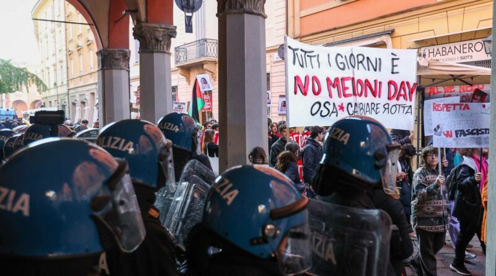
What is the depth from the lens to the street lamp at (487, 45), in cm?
857.0
